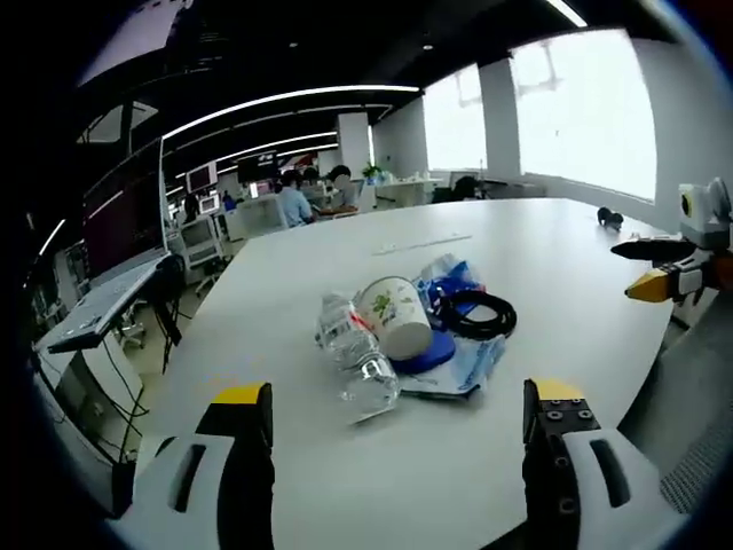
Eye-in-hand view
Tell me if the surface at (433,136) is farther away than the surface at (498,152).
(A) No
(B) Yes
B
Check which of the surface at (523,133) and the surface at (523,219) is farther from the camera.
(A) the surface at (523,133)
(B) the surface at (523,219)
A
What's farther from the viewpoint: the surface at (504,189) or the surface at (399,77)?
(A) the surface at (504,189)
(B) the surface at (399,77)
B
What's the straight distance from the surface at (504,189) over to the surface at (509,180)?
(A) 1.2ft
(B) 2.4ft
A
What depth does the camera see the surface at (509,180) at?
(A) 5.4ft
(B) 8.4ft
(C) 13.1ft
B
